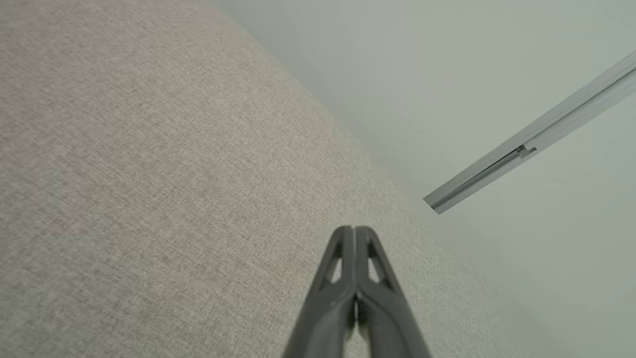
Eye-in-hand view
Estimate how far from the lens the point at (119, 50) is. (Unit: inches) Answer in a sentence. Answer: The point at (119, 50) lies at roughly 10.0 inches from the camera.
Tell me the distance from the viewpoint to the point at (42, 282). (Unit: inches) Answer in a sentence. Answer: From the lens, the point at (42, 282) is about 5.7 inches away.
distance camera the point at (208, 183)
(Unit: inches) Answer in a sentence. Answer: The image puts the point at (208, 183) at a depth of 8.8 inches.
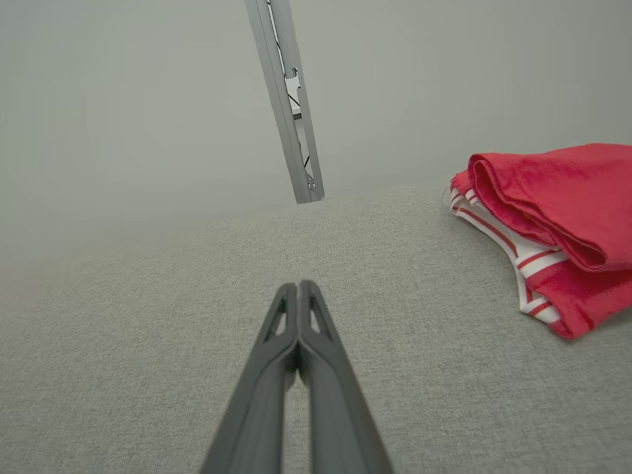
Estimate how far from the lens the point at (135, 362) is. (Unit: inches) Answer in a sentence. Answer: The point at (135, 362) lies at roughly 8.9 inches from the camera.
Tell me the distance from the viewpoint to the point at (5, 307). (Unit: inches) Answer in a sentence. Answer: From the lens, the point at (5, 307) is about 13.7 inches away.
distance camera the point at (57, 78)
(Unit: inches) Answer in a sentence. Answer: The image puts the point at (57, 78) at a depth of 24.2 inches.
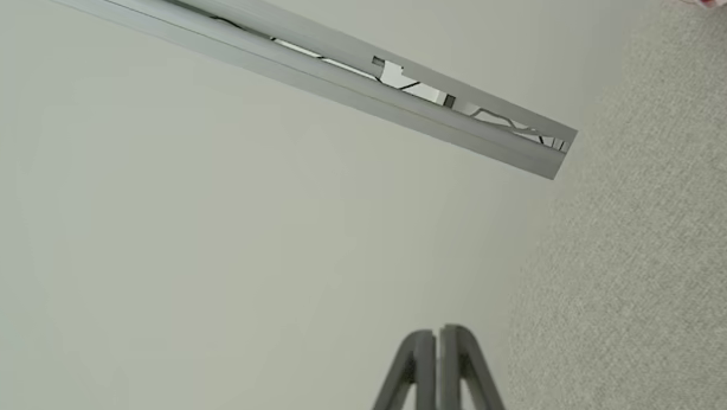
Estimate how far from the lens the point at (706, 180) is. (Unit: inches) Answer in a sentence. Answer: The point at (706, 180) lies at roughly 9.0 inches from the camera.
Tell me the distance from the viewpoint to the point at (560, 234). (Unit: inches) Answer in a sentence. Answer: From the lens, the point at (560, 234) is about 14.2 inches away.
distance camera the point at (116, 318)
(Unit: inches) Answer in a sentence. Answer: The image puts the point at (116, 318) at a depth of 32.7 inches.
